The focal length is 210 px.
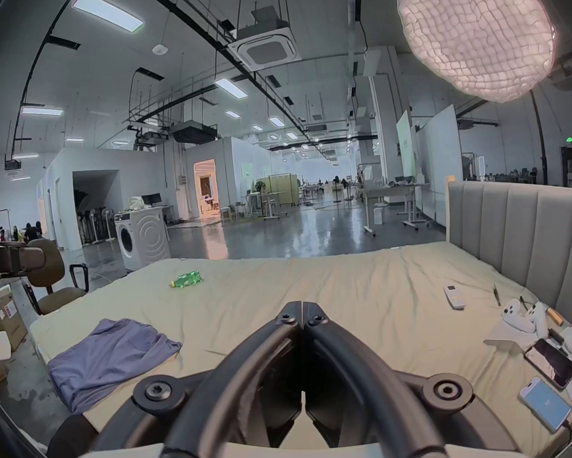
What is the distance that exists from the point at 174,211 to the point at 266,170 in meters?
3.905

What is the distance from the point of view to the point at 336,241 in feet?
10.342

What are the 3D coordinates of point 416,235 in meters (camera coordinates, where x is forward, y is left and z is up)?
(2.695, -1.916, -0.125)

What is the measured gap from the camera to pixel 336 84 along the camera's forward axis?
660.5cm

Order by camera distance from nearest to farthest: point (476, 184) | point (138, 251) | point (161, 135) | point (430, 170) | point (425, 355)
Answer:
1. point (425, 355)
2. point (476, 184)
3. point (138, 251)
4. point (430, 170)
5. point (161, 135)

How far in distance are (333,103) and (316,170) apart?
117.32 inches

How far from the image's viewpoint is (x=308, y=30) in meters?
3.901

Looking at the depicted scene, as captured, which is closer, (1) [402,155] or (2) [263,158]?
(1) [402,155]

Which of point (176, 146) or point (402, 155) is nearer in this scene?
point (402, 155)

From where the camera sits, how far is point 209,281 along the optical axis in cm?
98.5

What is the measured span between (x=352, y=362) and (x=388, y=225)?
12.888 feet

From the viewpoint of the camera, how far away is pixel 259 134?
771.7cm

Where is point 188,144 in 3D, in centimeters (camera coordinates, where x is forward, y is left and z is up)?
(755.9, 402.5, 334.6)

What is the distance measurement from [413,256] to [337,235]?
2.569 meters

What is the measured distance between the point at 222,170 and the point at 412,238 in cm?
671.3

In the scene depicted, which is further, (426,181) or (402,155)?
(402,155)

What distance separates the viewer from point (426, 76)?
489.4 centimetres

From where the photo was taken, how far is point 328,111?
7427mm

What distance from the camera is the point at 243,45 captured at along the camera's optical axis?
8.067 feet

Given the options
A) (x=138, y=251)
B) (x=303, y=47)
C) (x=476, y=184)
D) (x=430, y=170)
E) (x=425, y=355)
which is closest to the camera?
(x=425, y=355)

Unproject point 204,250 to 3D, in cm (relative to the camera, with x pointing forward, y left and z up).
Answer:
(365.9, 148.9, -40.9)

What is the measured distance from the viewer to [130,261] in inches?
98.18

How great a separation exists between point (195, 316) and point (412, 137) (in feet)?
13.945
